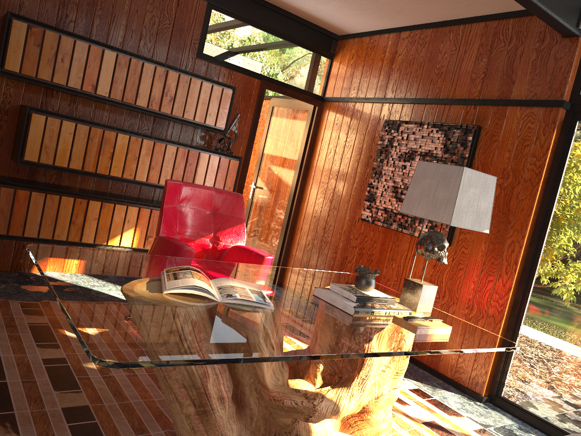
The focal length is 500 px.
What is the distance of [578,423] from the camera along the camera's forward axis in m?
2.86

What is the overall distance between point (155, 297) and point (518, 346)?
1617 millimetres

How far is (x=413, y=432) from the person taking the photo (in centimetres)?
258

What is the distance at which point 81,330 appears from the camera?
1318 millimetres

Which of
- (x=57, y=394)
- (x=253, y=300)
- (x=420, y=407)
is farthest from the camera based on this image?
(x=420, y=407)

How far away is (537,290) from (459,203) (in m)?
1.26

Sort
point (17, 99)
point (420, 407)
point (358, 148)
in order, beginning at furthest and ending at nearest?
point (358, 148) → point (17, 99) → point (420, 407)

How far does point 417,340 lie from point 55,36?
2935mm

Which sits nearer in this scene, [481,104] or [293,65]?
[481,104]

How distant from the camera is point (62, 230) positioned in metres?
3.55

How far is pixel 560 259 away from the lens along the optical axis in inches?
121

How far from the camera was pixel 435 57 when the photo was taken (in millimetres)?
3945

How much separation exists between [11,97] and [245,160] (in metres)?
1.93

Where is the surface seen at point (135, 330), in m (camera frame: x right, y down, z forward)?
(-0.43, 0.31, 1.40)

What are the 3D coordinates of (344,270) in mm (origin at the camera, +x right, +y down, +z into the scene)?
(478, 463, 4442)

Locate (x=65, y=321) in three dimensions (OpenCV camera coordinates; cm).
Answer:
(-135, 62, 301)

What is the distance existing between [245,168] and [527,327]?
2671mm

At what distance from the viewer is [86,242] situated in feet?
12.0

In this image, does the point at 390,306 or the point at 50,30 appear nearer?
the point at 390,306

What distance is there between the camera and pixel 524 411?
3101mm

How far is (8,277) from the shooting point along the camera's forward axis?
11.6ft

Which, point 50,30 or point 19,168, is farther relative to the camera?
point 19,168

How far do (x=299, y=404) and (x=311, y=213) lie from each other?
117 inches
